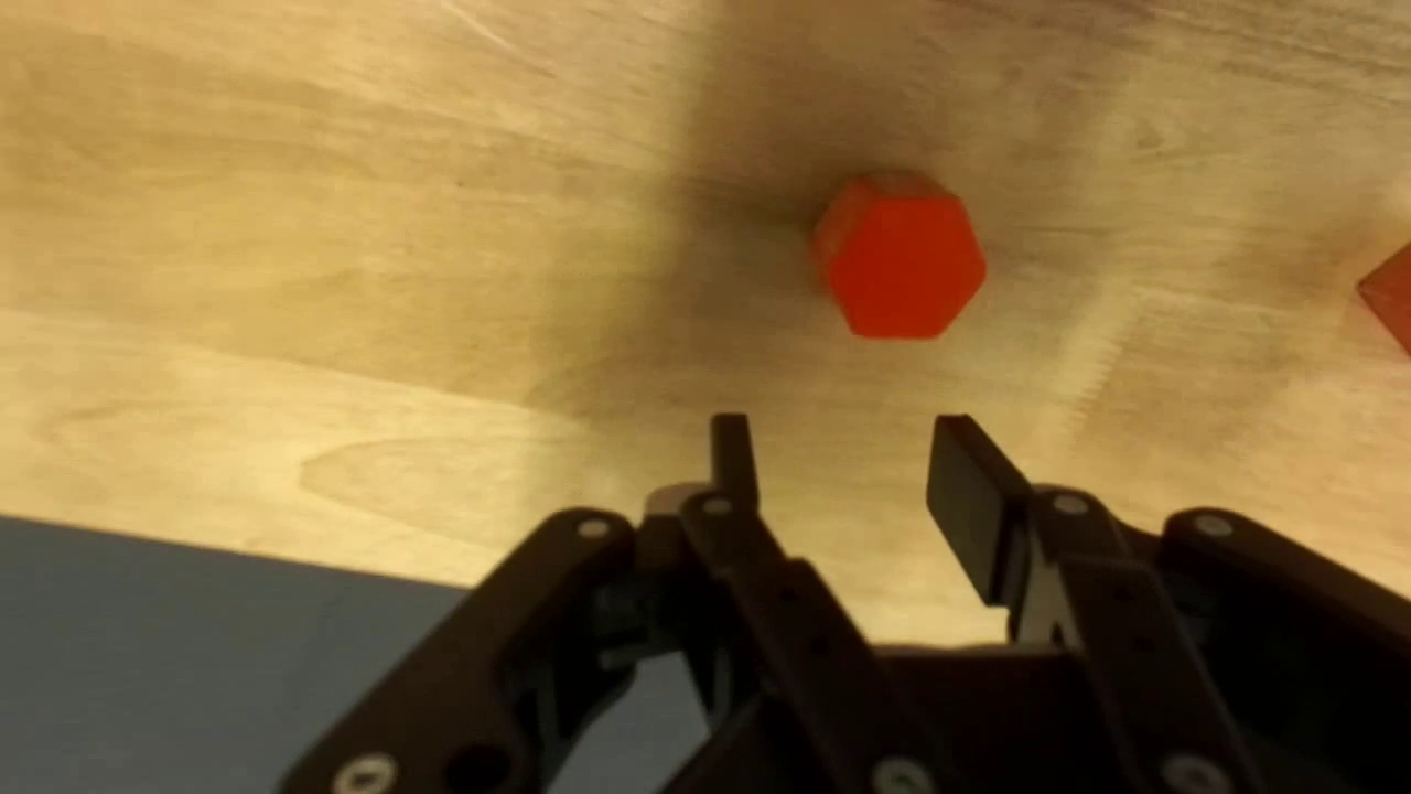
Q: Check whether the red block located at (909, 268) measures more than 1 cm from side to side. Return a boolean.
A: True
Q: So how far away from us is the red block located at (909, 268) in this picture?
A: About 7.0 in
